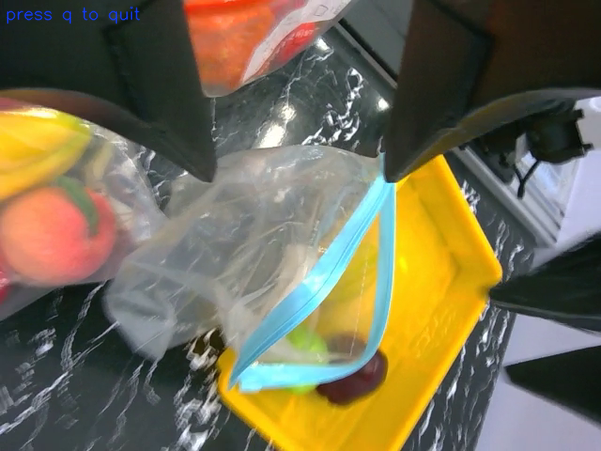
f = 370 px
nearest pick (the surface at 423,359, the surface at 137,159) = the surface at 137,159
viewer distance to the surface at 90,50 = 6.2 centimetres
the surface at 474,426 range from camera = 61.4 centimetres
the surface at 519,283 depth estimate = 22.8 centimetres
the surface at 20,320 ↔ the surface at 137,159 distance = 16.4 centimetres
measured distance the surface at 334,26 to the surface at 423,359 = 44.2 centimetres
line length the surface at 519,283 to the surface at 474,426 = 51.9 centimetres
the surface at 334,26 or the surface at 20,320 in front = the surface at 20,320
